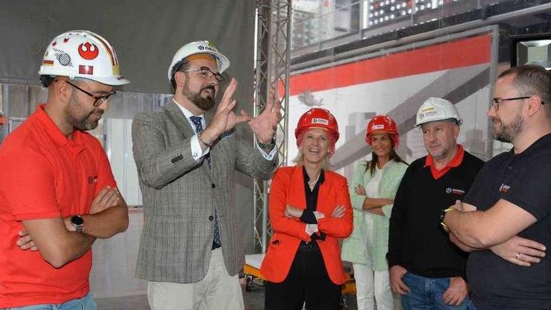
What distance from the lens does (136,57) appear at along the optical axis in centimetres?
609

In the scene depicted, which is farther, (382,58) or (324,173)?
(382,58)

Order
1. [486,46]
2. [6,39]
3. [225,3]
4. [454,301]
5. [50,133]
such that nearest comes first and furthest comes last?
[50,133]
[454,301]
[486,46]
[6,39]
[225,3]

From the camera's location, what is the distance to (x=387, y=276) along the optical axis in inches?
157

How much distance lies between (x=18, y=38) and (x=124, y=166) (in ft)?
6.48

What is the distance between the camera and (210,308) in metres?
2.41

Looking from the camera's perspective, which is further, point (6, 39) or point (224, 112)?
point (6, 39)

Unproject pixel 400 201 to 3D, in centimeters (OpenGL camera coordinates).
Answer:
(77, -29, -304)

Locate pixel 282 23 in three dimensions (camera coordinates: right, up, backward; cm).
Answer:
(10, 171, -647)

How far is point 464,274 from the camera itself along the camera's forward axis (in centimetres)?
270

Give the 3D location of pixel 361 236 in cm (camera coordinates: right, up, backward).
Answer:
(73, -69, -421)

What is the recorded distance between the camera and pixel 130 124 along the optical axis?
21.5 feet

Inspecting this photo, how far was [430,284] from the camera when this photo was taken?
108 inches

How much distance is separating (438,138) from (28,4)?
484 centimetres

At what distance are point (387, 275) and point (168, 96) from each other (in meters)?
3.67

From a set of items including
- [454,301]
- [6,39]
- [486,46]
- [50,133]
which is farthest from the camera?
[6,39]

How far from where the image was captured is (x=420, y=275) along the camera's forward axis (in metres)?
2.81

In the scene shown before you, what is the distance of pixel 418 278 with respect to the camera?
9.23 feet

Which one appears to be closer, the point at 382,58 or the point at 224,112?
the point at 224,112

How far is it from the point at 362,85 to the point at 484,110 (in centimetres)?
173

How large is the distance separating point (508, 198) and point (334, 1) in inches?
197

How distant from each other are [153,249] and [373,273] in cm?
241

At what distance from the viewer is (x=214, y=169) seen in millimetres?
2425
